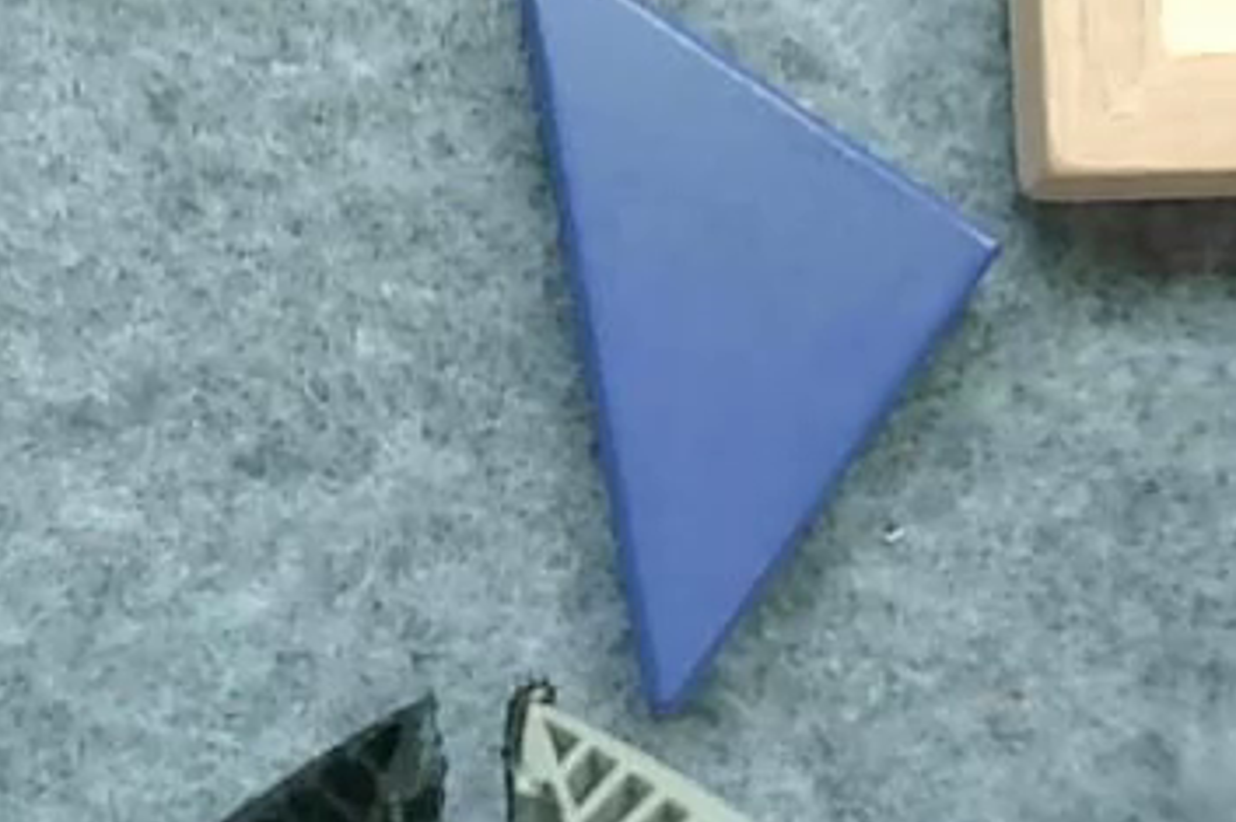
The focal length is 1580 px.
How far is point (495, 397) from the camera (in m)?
0.135
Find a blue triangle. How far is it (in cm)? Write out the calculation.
Location: (775, 281)
Edge pixels: (579, 324), (992, 249)
Size in pixels = √((992 - 579)² + (324 - 249)²) = 420 px
Actual size ≈ 3.3 cm
Distance = focal length · actual size / size in pixels = 1580 · 3.3 / 420 = 12.4 cm
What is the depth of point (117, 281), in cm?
13.7
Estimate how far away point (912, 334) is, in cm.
12.5
